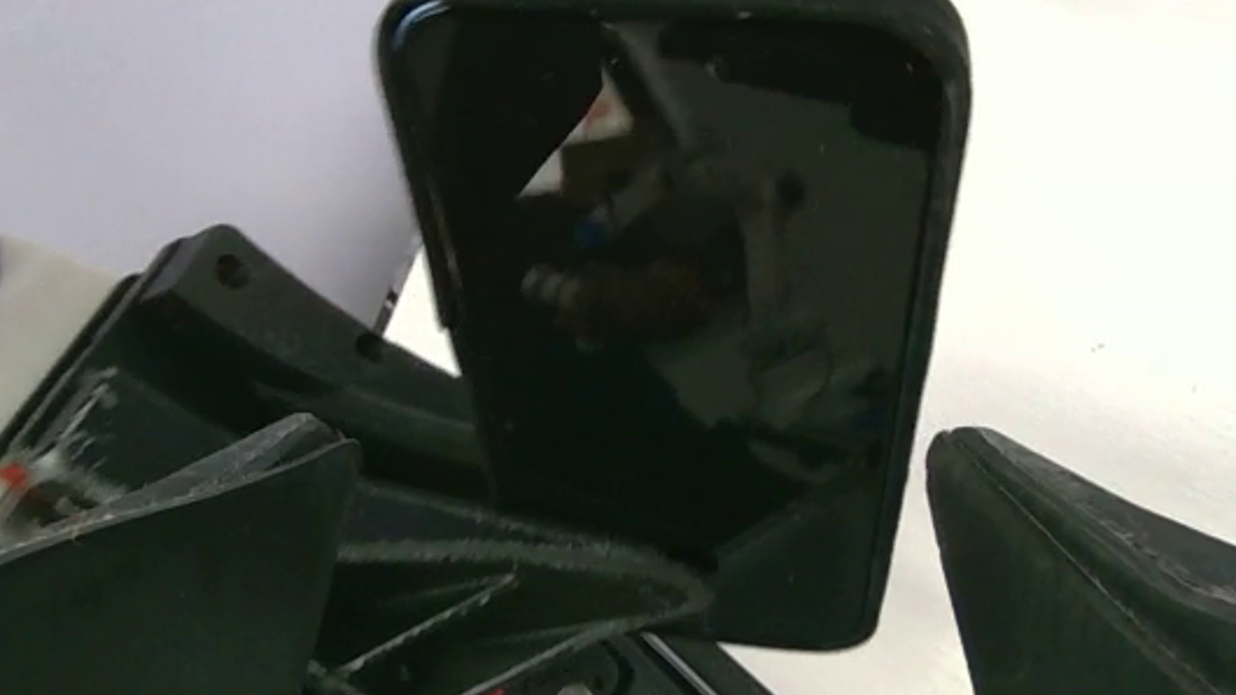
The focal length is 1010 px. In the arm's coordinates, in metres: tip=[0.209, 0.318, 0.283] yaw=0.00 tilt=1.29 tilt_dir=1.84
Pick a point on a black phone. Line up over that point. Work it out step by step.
Black phone: pixel (679, 115)
Spot straight below the gripper: (730, 457)
Offset right in the image ≈ 0.030 m (as if seen from straight overhead; perspective puts the point's pixel left of the landing spot)
Offset up in the image ≈ 0.033 m
Image right, in the arm's axes = (cos(yaw), sin(yaw)) = (cos(0.00), sin(0.00)) = (1.000, 0.000)
Image up, in the arm's axes = (-sin(yaw), cos(yaw)) = (0.000, 1.000)
Move = offset right · image right + offset up · image up = 0.030 · (1.000, 0.000) + 0.033 · (0.000, 1.000) = (0.030, 0.033) m
Target = tip + move = (0.209, 0.318) + (0.030, 0.033) = (0.239, 0.351) m
Distance to move = √(0.030² + 0.033²) = 0.045 m
Lined up to begin with (within 0.02 m)? 0.045 ≥ 0.02, so no
